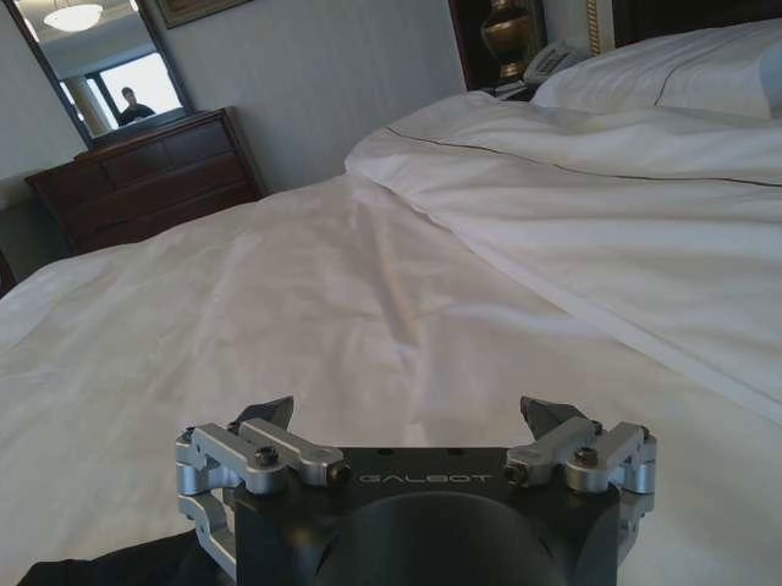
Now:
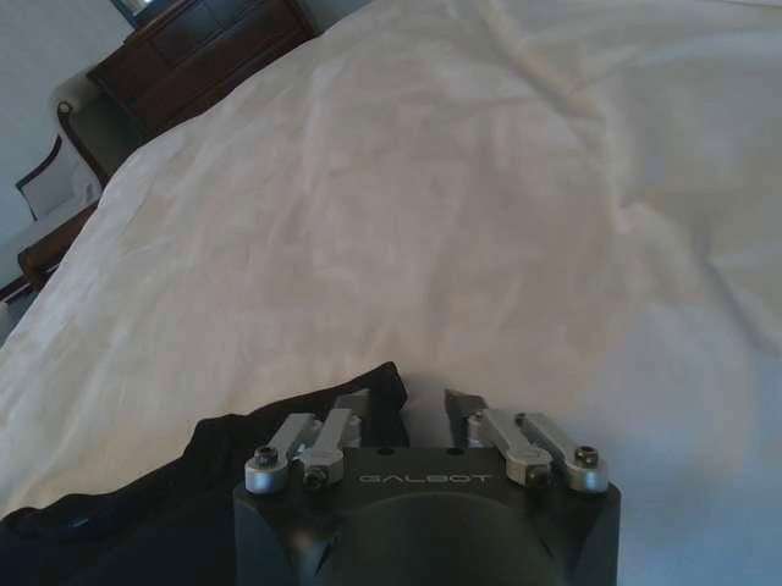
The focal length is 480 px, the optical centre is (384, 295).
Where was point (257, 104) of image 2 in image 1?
[179, 254]
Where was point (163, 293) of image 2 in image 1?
[28, 428]
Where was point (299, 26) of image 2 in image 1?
[246, 180]
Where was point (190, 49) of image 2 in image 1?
[137, 177]
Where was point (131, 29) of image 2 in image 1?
[84, 148]
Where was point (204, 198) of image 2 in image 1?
[101, 336]
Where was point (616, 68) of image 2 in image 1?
[438, 311]
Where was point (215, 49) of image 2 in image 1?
[162, 182]
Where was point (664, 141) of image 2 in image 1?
[448, 377]
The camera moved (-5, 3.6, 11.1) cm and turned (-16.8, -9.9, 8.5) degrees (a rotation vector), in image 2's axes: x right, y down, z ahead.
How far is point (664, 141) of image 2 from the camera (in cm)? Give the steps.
Same point in image 1: (448, 377)
Lens distortion: small
Corrected for the turn = (448, 377) rotated by (16.8, 9.9, -8.5) degrees = (536, 219)
Parallax in x = 536 − 664 = -128 px
Pixels from centre = 536 − 384 = 152 px
Depth = (focal length × move right − pixels from centre × move ahead) ÷ parallax = (480 × (-5) − 152 × 11.1) ÷ (-128) = (-2400 − 1687.2) ÷ (-128) = -4087.2 ÷ (-128) = 31.9 cm
